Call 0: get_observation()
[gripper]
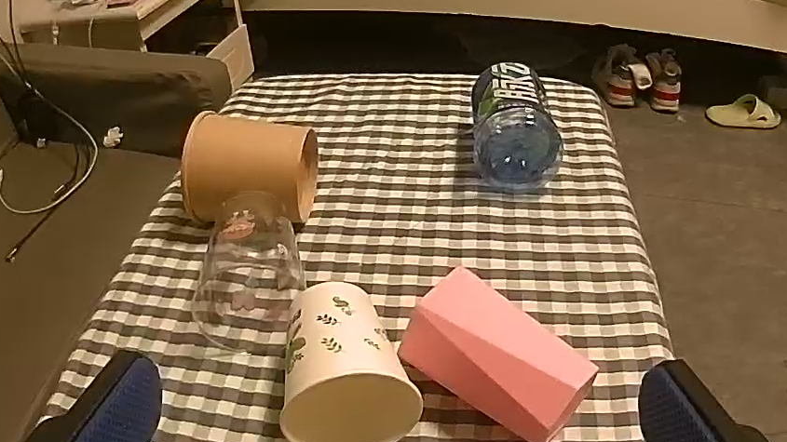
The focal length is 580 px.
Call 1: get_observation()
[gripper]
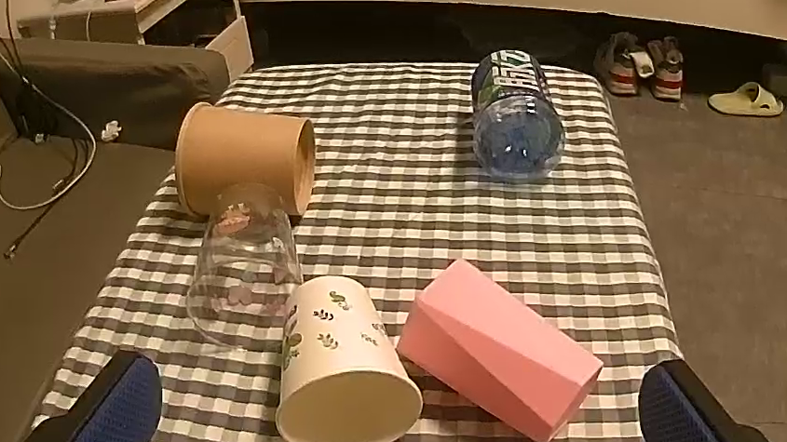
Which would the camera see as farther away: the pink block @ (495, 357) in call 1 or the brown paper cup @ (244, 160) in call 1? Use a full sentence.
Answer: Out of the pink block @ (495, 357) in call 1 and the brown paper cup @ (244, 160) in call 1, the one further from the camera is the brown paper cup.
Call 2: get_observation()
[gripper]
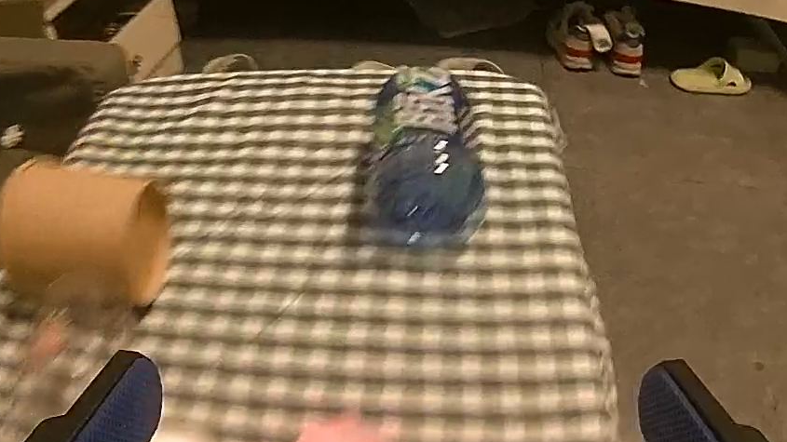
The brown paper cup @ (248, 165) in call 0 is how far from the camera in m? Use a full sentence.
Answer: The distance from the camera to the brown paper cup @ (248, 165) in call 0 is 0.398 m.
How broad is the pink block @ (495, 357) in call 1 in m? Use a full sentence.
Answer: To fit around the pink block @ (495, 357) in call 1, the fingers should spread 0.058 m.
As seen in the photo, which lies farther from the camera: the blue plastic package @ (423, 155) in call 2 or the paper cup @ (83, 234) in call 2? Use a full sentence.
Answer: Comparing the paper cup @ (83, 234) in call 2 and the blue plastic package @ (423, 155) in call 2, the more distant object is the blue plastic package.
